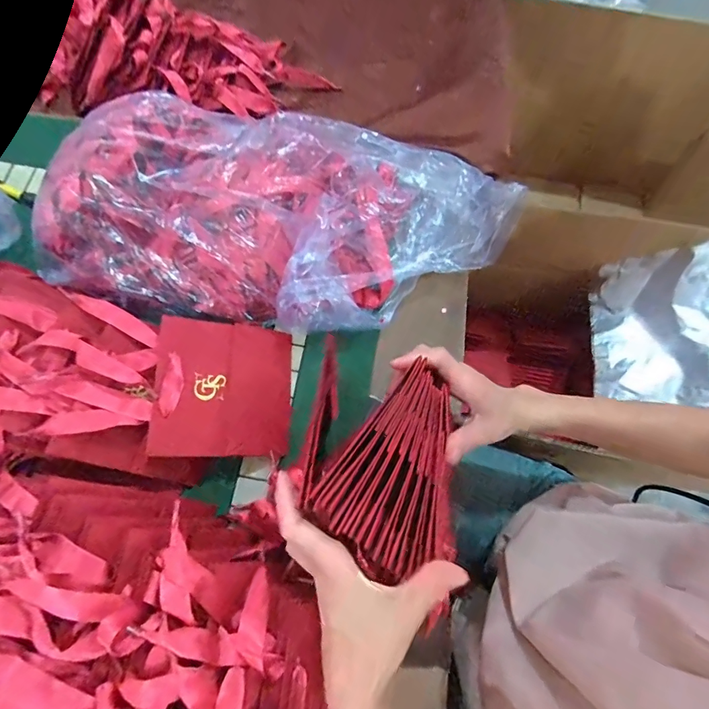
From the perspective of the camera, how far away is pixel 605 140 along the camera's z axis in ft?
3.988

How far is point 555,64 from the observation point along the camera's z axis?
979 mm

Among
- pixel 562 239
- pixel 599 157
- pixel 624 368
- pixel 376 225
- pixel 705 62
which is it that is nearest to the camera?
pixel 376 225

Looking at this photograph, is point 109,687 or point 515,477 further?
point 515,477

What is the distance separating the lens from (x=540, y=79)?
41.10 inches

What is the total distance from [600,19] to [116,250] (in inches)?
40.41

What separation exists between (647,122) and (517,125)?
0.341m

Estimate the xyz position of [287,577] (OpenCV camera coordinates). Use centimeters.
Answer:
(-5.7, 18.8, 33.7)

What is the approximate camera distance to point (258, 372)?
435 millimetres

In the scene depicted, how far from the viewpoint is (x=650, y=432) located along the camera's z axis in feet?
1.227

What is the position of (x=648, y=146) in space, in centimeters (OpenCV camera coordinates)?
(89.0, -62.8, 120.5)

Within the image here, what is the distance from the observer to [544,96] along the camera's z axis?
1.099 meters

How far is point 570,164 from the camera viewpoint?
4.418ft

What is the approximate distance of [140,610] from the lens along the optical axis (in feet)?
0.925

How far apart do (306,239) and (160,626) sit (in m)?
0.335

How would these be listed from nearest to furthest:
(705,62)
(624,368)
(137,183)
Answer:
(137,183)
(624,368)
(705,62)

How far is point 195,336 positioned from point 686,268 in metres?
0.747

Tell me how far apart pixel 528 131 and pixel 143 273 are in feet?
4.232

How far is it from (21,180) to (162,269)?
0.975ft

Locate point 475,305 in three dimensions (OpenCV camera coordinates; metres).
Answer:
(0.262, -0.107, 0.860)

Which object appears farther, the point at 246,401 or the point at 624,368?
the point at 624,368

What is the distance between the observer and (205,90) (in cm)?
52.5

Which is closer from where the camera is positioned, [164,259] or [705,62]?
[164,259]
